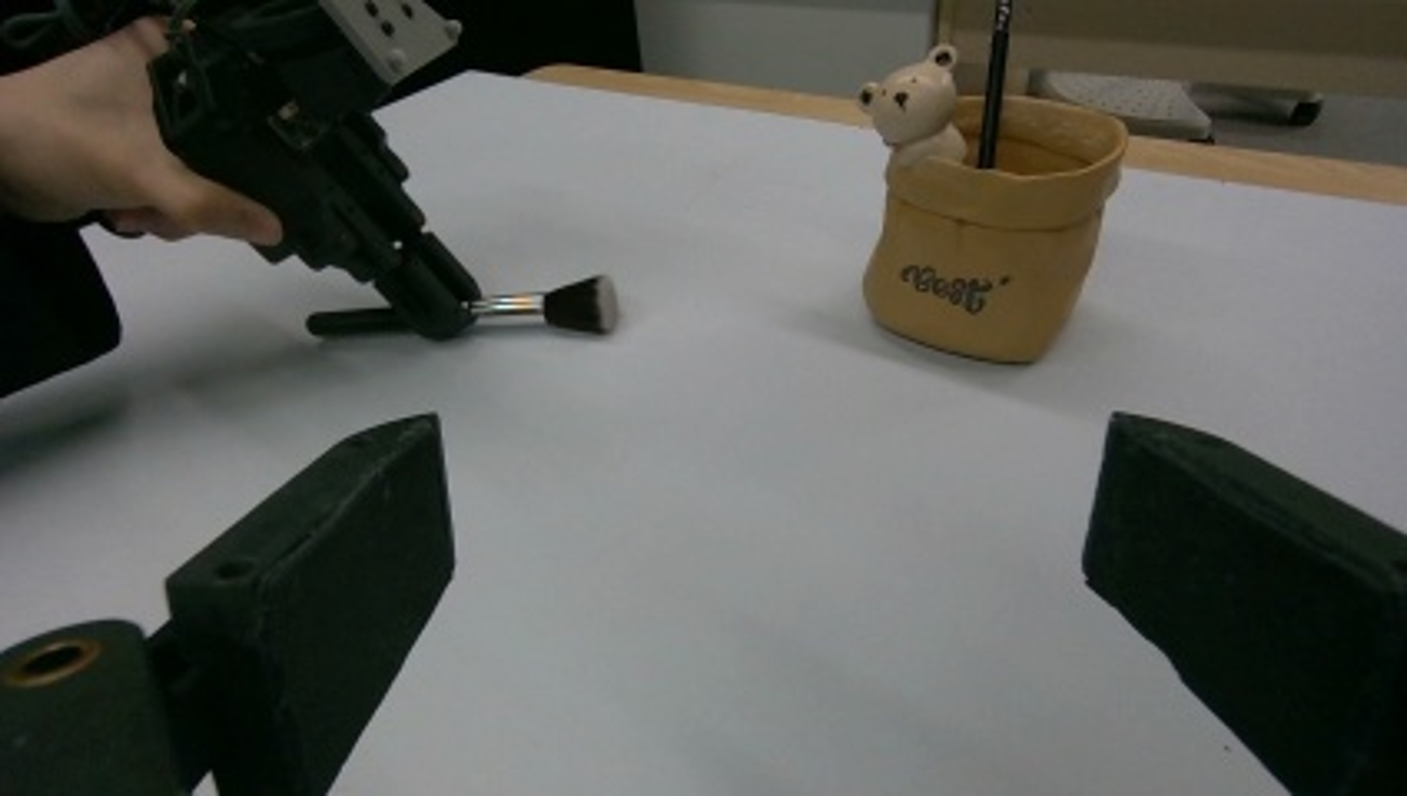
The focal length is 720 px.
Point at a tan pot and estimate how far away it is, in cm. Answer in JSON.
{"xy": [990, 233], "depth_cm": 24.0}
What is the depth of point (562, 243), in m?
0.389
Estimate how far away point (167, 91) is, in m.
0.237
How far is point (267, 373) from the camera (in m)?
0.328
